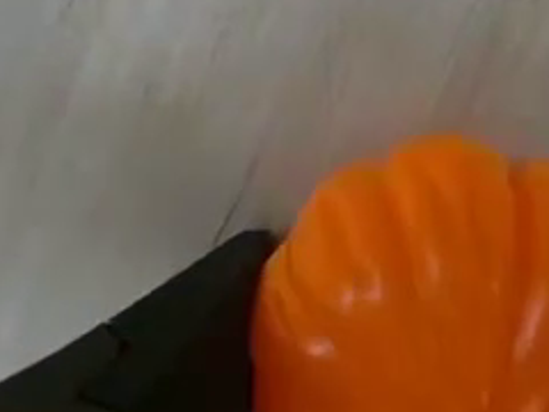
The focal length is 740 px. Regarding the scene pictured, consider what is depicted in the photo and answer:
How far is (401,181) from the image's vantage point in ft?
0.262

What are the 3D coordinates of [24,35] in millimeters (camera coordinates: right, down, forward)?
(-30, -21, 92)

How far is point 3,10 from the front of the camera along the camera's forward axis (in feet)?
0.300

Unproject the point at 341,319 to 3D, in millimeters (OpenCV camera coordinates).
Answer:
(7, 11, 75)

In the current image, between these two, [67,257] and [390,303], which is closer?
[390,303]

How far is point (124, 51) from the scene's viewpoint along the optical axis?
9.2 centimetres

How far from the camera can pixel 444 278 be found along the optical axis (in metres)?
0.073

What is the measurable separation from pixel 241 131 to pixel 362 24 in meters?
0.020

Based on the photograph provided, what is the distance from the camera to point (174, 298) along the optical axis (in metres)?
0.082

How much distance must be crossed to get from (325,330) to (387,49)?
3.6 centimetres

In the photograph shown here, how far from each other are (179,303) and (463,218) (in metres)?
0.031

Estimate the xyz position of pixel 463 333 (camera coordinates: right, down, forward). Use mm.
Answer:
(18, 12, 72)

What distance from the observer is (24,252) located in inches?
3.97

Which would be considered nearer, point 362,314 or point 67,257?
point 362,314

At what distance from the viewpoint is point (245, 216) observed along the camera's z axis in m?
0.097

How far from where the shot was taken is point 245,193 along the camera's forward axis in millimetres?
96

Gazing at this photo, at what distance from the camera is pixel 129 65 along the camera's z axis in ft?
0.303
